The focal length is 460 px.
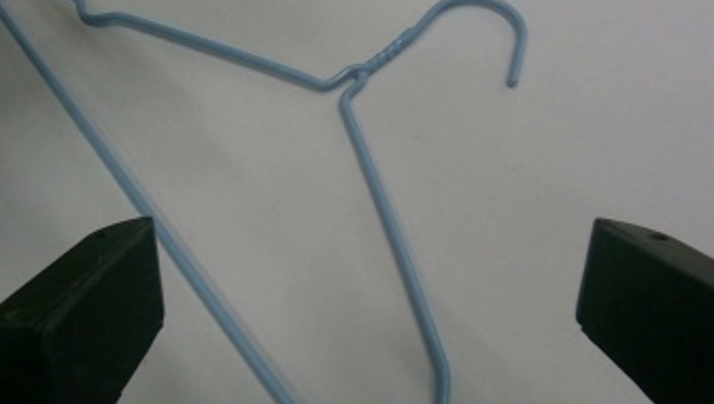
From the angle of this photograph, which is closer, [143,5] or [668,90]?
[668,90]

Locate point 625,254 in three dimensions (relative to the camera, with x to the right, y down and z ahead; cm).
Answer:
(4.7, 0.9, 8.4)

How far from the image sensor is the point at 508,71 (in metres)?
0.225

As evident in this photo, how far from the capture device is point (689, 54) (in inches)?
8.94

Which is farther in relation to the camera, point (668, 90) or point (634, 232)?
point (668, 90)

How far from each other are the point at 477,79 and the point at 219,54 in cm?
12.8

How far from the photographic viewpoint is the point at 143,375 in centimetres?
16.6

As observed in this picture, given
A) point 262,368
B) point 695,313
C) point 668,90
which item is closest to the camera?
point 695,313

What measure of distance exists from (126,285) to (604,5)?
258 millimetres

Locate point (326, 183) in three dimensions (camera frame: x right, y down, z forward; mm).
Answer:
(-14, -8, 200)

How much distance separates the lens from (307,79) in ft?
0.737

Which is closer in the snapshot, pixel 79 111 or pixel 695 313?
pixel 695 313

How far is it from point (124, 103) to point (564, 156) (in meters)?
0.206

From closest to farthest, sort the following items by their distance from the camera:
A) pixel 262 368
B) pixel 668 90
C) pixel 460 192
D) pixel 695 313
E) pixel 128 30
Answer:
pixel 695 313 < pixel 262 368 < pixel 460 192 < pixel 668 90 < pixel 128 30

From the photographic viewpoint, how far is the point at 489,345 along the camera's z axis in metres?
0.170

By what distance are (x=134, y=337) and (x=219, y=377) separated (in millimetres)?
95

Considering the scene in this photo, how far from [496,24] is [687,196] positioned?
11.6 centimetres

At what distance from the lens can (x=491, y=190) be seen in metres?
0.198

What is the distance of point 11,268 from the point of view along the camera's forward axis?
18.5 centimetres

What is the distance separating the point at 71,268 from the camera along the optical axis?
0.235ft

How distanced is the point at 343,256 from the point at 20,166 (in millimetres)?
160

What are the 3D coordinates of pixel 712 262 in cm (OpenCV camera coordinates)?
(5.6, 1.0, 7.7)

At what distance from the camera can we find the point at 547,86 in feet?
0.724
